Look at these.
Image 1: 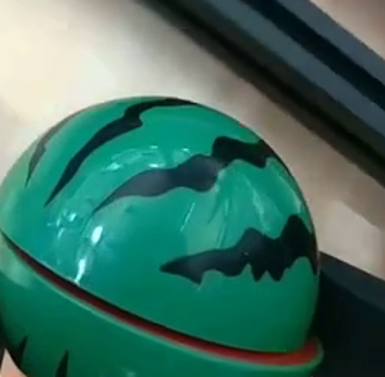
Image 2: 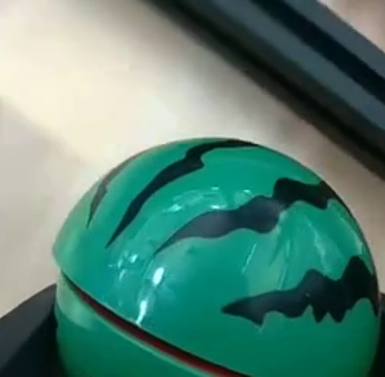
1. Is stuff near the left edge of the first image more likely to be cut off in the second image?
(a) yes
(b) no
b
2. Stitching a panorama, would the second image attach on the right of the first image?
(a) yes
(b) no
b
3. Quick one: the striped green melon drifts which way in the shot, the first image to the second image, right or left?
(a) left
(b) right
b
